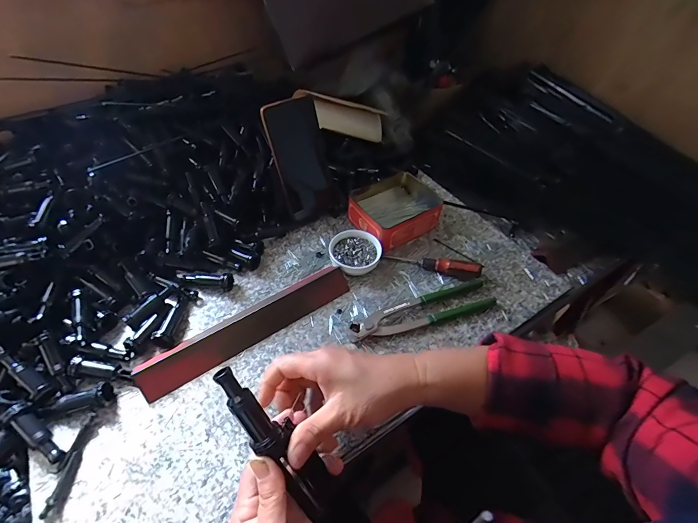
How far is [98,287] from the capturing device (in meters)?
0.427

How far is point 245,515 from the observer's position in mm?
237

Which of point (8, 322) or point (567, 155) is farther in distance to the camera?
point (567, 155)

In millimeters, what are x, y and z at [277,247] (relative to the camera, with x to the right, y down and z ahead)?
(-107, -22, 515)

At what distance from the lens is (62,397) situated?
1.143ft

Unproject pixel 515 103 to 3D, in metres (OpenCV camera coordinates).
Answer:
(0.323, -0.308, 0.668)

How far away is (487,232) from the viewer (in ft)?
1.827

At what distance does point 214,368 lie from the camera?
388mm

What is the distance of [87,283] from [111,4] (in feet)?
1.296

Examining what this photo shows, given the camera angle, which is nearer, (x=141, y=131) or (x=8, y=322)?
(x=8, y=322)

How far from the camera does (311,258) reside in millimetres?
504

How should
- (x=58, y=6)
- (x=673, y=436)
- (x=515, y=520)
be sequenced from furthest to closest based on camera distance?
(x=58, y=6)
(x=515, y=520)
(x=673, y=436)

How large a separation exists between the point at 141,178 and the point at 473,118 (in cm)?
59.6

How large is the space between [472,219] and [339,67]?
38.4cm

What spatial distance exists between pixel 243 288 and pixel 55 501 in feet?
0.873

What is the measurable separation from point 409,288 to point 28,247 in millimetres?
466

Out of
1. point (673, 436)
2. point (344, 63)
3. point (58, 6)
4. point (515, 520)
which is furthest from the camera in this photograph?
point (344, 63)

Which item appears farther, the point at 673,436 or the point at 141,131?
the point at 141,131

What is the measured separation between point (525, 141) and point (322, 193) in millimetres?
381

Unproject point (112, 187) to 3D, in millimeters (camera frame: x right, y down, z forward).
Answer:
(-330, -103, 475)

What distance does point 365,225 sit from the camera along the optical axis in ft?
1.710

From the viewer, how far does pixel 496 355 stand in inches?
11.66

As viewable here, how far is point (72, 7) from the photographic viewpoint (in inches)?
18.65
